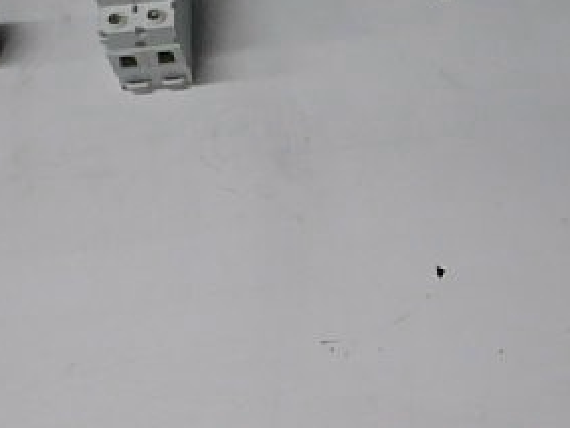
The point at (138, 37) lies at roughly 47.6 cm from the camera.
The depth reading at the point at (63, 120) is 50.2 cm.
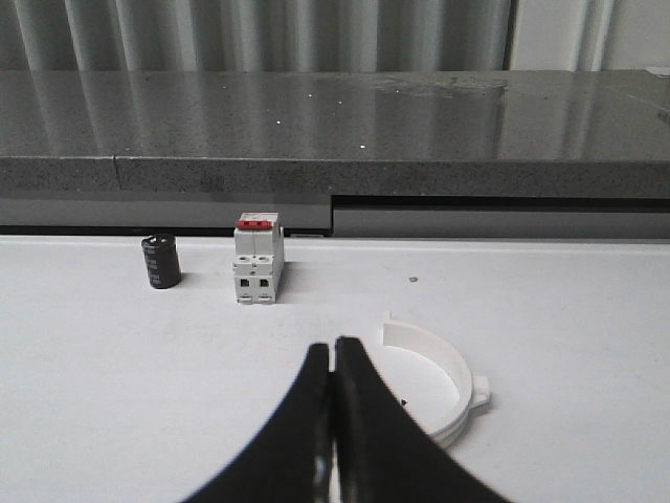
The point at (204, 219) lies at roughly 59.0 cm from the camera.
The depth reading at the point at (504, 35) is 100.3 cm.
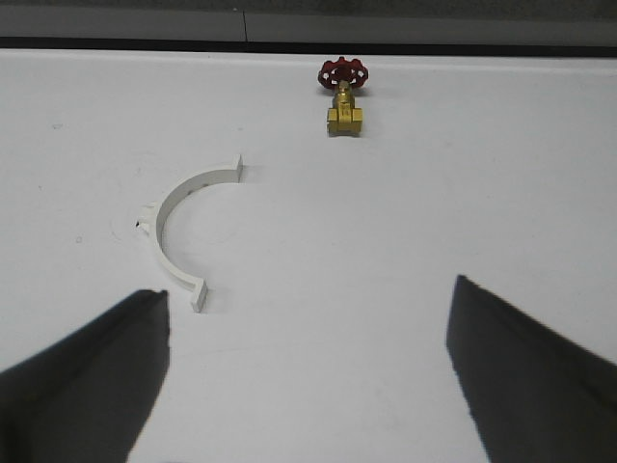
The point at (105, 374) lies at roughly 8.2 cm from the camera.
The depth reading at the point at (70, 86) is 51.4 cm.
